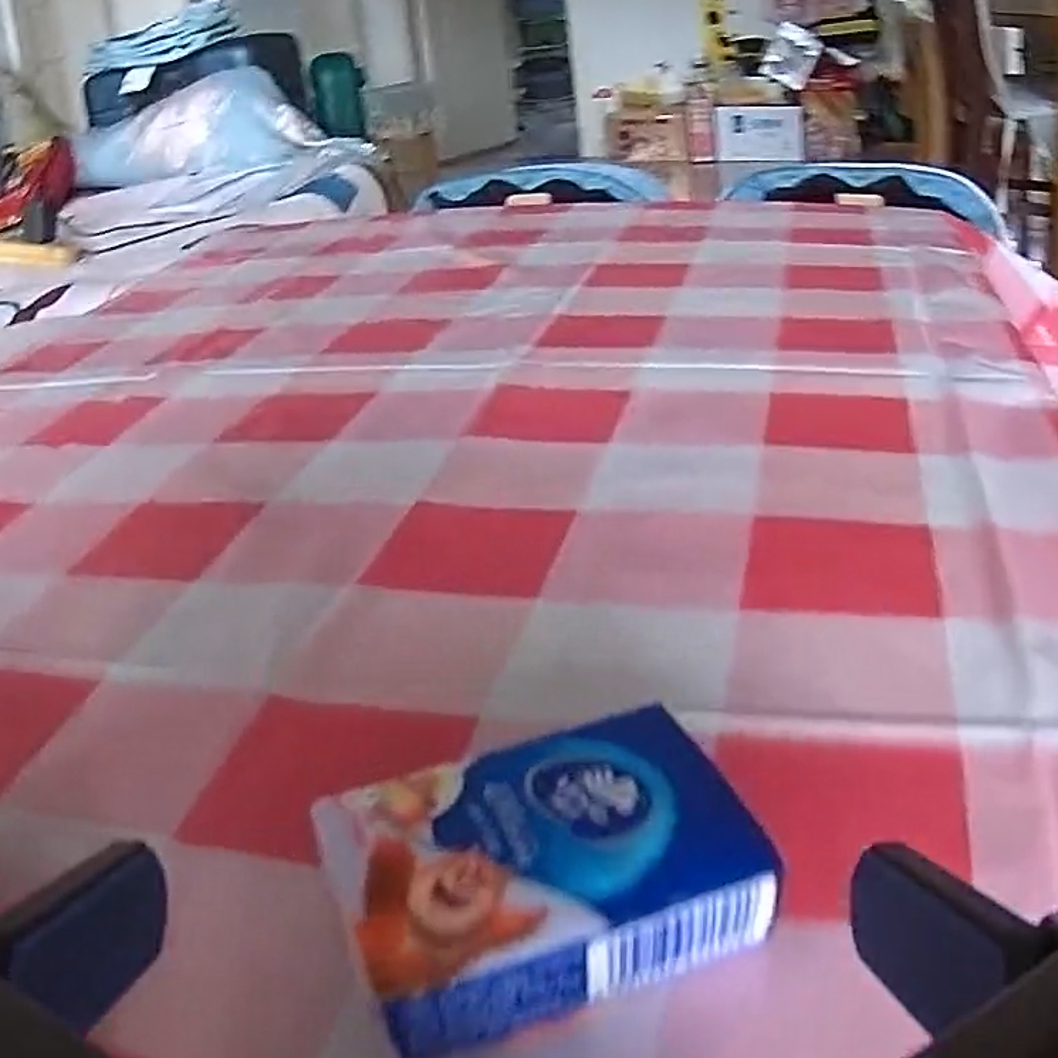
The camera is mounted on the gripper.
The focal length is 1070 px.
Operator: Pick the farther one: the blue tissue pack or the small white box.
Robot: the small white box
